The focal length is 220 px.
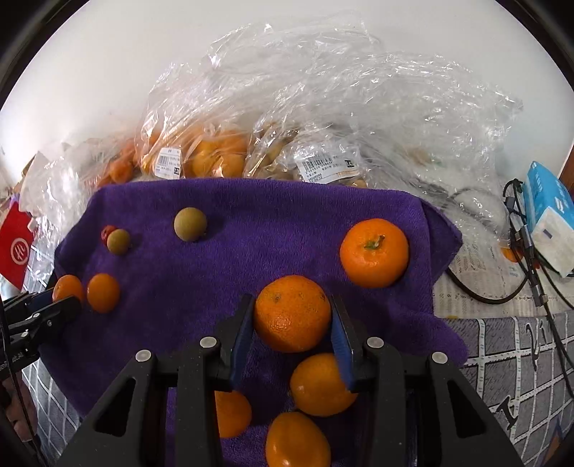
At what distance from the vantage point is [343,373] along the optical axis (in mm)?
73

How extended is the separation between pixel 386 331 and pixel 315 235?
8.0 centimetres

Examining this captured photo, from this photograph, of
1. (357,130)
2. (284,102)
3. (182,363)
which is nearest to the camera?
(182,363)

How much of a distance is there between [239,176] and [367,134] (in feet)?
0.417

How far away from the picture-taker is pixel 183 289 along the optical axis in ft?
0.473

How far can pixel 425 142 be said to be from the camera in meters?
0.177

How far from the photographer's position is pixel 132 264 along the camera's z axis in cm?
16.1

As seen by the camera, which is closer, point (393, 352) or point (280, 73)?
point (393, 352)

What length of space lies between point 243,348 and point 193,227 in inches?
4.40

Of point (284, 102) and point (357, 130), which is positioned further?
point (284, 102)

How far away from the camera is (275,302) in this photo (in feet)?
0.329

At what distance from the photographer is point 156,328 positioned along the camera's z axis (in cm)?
12.7

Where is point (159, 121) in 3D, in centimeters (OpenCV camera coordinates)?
(-17.4, -16.2, 22.1)

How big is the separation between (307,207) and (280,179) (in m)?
0.036

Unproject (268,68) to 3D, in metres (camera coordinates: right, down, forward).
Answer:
(-0.024, -0.184, 0.177)

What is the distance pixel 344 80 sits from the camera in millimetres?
162

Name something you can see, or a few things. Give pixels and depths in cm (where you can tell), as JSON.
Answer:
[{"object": "red bag", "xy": [14, 248]}, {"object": "stemmed mandarin", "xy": [374, 253], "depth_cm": 11.2}]

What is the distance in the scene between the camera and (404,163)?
6.93 inches
